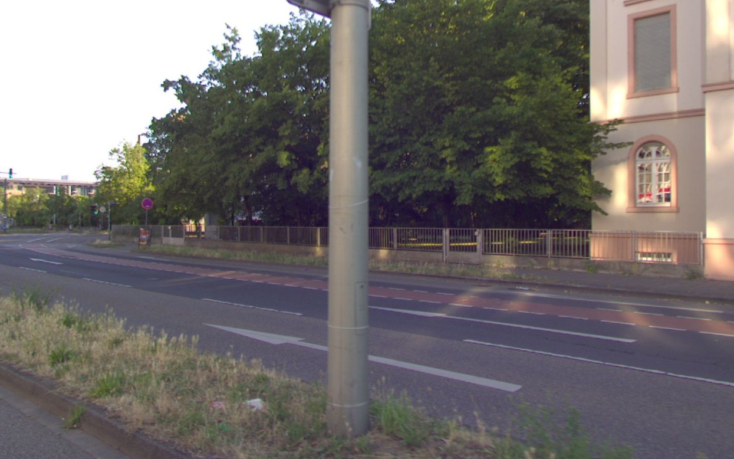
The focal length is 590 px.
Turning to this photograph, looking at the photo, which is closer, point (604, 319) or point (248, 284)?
point (604, 319)

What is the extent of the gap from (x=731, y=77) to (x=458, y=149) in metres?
7.55

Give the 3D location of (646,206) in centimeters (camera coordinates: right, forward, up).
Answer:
(920, 1981, 74)

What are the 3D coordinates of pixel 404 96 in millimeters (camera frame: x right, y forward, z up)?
(1231, 19633, 4328)

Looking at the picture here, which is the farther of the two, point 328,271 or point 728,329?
point 328,271

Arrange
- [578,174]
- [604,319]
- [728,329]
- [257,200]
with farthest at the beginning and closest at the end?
[257,200] > [578,174] > [604,319] > [728,329]

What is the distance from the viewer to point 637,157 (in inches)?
785

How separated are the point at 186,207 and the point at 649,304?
28746mm

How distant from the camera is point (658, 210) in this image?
1936 centimetres

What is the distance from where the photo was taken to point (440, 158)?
19592mm

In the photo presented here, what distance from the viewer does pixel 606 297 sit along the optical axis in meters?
13.4

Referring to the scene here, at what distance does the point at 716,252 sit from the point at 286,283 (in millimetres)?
10787

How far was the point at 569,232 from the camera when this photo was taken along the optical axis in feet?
58.4

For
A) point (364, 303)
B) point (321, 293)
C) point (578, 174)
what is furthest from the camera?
point (578, 174)

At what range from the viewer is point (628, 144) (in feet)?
61.5

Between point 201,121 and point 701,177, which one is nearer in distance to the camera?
point 701,177

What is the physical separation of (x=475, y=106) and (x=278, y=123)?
9368mm

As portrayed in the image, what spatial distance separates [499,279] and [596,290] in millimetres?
2614

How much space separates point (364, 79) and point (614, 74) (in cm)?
1939

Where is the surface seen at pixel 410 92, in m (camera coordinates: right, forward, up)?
(1.41, 19.18, 4.34)

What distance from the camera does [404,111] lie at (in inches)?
779

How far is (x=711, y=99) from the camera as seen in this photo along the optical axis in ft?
60.2

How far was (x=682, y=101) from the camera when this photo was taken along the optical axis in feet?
62.1
